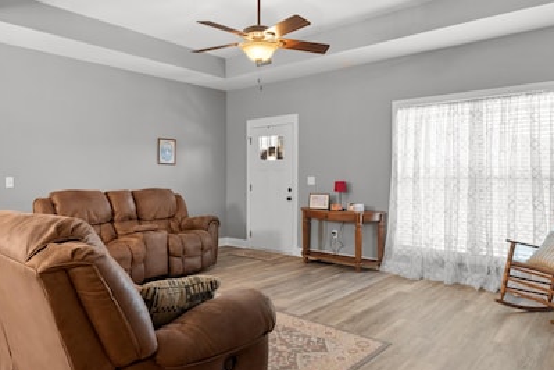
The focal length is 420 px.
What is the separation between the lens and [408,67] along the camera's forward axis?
4.94 m

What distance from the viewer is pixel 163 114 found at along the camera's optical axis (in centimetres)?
618

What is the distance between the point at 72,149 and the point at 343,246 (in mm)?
3681

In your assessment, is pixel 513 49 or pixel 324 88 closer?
pixel 513 49

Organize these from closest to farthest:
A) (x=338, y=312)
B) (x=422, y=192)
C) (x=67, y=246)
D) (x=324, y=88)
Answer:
1. (x=67, y=246)
2. (x=338, y=312)
3. (x=422, y=192)
4. (x=324, y=88)

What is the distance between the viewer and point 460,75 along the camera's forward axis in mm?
4549

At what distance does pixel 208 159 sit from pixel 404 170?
129 inches

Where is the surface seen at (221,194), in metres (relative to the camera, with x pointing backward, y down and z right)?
(-7.15, 0.15, -0.95)

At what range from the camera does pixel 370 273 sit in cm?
502

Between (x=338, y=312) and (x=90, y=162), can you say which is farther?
(x=90, y=162)

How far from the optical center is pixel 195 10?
437cm

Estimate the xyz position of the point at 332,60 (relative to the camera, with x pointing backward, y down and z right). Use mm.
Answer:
(-5170, -1549, 691)

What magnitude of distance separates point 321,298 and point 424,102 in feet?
8.21

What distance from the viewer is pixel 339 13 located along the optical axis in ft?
14.7

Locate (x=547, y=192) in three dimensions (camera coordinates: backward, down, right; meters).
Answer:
(-4.01, 0.07, 2.59)

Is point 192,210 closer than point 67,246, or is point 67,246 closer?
point 67,246

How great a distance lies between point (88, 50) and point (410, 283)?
4.51 metres

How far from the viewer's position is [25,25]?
13.4ft

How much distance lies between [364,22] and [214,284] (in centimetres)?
385

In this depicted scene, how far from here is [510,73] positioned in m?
4.22

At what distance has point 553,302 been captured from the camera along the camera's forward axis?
3766mm

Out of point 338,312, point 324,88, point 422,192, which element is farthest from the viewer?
point 324,88

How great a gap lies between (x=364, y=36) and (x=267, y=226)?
3.16m
